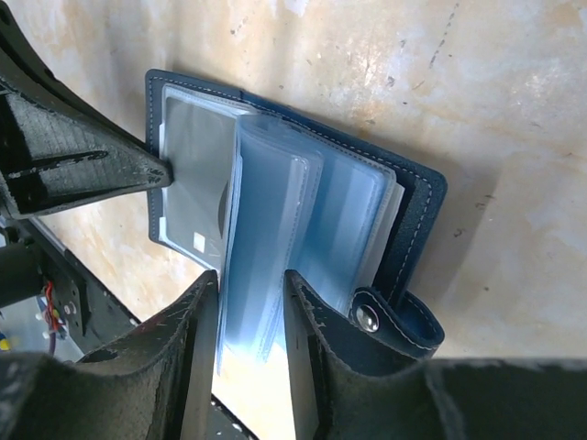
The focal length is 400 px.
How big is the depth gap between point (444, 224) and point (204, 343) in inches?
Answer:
Around 1.5 in, I think.
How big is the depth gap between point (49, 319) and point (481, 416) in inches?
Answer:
Around 15.1 in, I think.
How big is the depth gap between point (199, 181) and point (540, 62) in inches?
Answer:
Around 3.5 in, I think.
